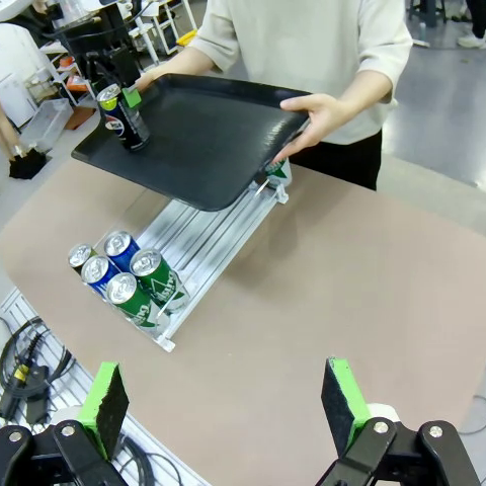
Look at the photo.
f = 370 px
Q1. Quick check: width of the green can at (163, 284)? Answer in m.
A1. 0.051

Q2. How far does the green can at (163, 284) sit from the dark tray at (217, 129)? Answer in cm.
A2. 27.4

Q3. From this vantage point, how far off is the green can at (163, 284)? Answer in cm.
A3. 55.9

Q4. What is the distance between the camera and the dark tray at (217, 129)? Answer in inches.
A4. 23.7

